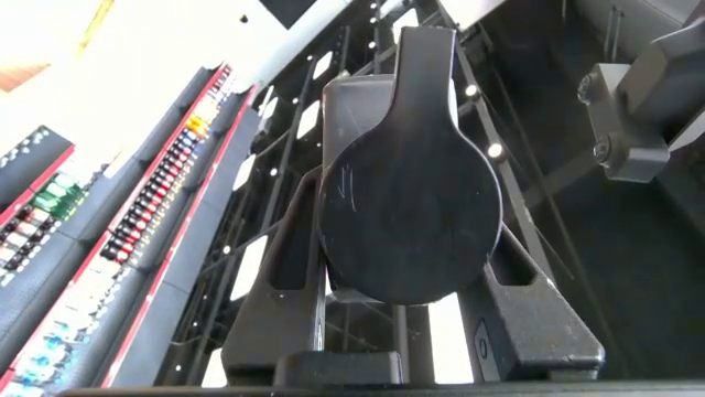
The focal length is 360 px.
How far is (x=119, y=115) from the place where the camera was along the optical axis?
31.49 inches

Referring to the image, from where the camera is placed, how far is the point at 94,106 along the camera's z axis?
0.79 meters
